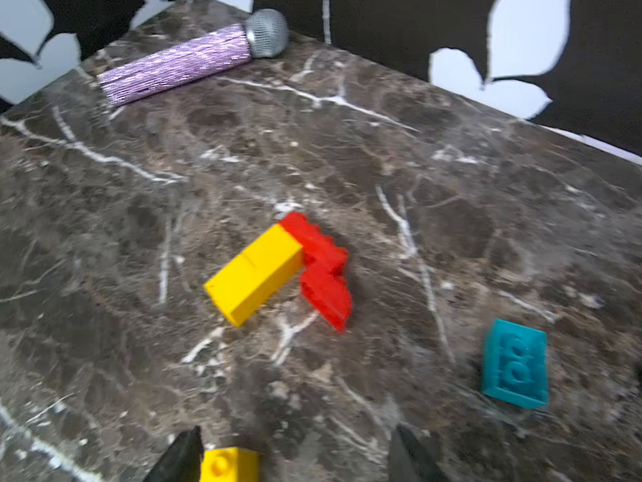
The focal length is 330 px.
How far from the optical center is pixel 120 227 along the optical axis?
1.026ft

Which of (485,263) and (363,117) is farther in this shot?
(363,117)

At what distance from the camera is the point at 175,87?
16.66 inches

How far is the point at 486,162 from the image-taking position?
364 millimetres

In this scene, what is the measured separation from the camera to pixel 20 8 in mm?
414

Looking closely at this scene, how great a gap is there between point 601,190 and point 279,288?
0.321m

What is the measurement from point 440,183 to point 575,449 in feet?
0.729

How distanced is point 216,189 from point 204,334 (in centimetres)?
14.4

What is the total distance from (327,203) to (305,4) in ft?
1.061

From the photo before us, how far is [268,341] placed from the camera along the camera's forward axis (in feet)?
0.856

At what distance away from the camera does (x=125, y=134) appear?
37.9cm

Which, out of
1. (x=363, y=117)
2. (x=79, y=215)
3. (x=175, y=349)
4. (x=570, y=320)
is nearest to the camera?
(x=175, y=349)

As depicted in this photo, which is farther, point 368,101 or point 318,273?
point 368,101

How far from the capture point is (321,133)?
0.384m

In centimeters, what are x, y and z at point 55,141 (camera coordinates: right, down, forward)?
(-31.9, -11.1, 37.2)

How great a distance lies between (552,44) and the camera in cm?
37.0

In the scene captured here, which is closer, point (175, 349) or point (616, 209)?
point (175, 349)

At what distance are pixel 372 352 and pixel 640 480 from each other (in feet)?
0.584

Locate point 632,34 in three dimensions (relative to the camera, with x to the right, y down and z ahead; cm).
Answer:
(27.6, -17.1, 33.5)

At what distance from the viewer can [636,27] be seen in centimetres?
33.1

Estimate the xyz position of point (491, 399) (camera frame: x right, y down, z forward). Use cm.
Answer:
(12.0, 10.6, 24.7)

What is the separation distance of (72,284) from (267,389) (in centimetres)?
20.2

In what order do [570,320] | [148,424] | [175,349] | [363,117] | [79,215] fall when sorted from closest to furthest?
[148,424]
[175,349]
[570,320]
[79,215]
[363,117]
